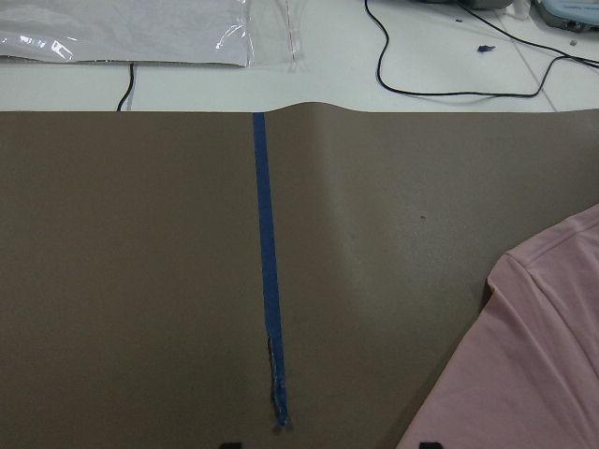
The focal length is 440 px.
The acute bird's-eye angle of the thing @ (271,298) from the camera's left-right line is 84°.
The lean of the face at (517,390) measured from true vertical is 89°.
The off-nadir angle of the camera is 34°.
